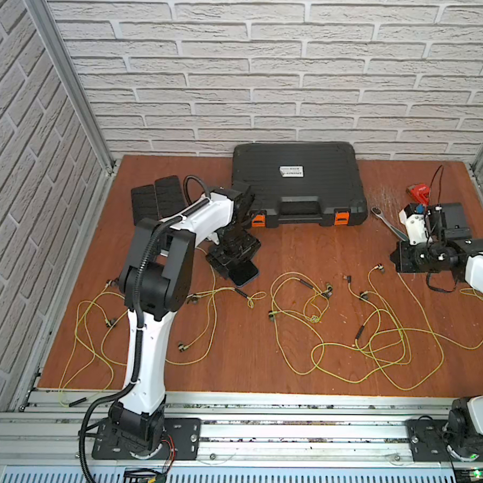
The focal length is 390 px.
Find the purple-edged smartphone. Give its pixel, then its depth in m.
(144, 206), 1.112 m
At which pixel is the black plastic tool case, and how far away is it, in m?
(315, 178), 1.099 m
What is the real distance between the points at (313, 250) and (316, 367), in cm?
30.2
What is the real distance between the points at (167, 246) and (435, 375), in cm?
64.1
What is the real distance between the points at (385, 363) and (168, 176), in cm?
78.9
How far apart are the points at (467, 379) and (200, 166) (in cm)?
91.4
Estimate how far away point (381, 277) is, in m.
0.986
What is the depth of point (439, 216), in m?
0.727
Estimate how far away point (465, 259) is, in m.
0.626
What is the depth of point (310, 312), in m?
0.923
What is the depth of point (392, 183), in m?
1.197
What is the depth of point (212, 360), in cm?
86.0
